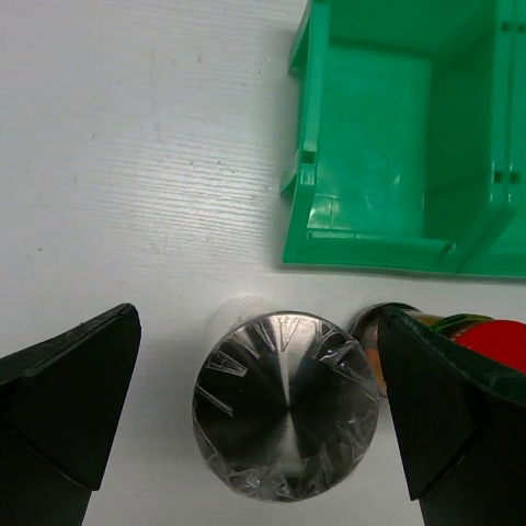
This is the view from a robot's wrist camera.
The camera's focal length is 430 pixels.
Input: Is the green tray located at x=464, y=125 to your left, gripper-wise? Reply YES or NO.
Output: NO.
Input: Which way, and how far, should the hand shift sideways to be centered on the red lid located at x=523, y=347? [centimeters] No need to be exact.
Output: 11 to the right
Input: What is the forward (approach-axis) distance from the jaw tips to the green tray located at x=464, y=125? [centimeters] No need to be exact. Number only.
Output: 16
